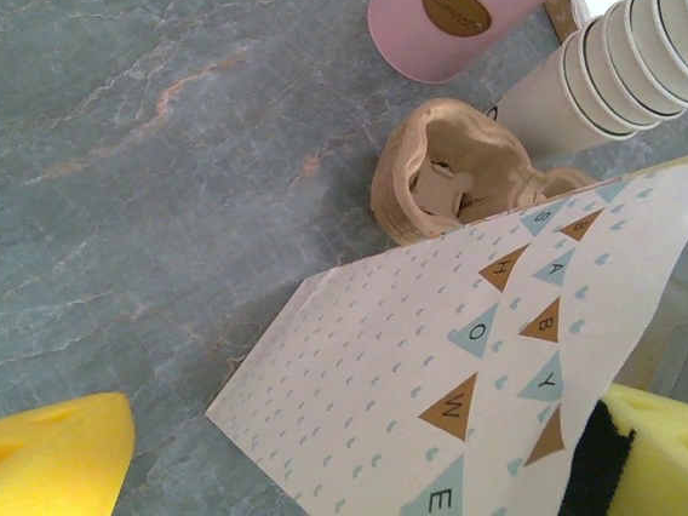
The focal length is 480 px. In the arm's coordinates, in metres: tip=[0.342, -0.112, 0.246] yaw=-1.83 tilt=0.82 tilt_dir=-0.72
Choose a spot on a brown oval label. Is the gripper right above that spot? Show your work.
Brown oval label: at (454, 10)
Going straight down, the gripper lands at: (190, 373)
Gap right in the image ~ 0.156 m
Gap up in the image ~ 0.248 m
Image right, in the arm's axes = (cos(yaw), sin(yaw)) = (cos(-1.83), sin(-1.83)) = (-0.256, -0.967)
Image up, in the arm's axes = (-sin(yaw), cos(yaw)) = (0.967, -0.256)
Move = gap right * image right + gap up * image up = 0.156 * (-0.256, -0.967) + 0.248 * (0.967, -0.256) = (0.200, -0.214) m
Goal = tip + move = (0.342, -0.112) + (0.200, -0.214) = (0.542, -0.326) m
Distance to move = sqrt(0.200**2 + (-0.214)**2) = 0.293 m
Lined up (within 0.02 m)? 0.293 >= 0.02, so no
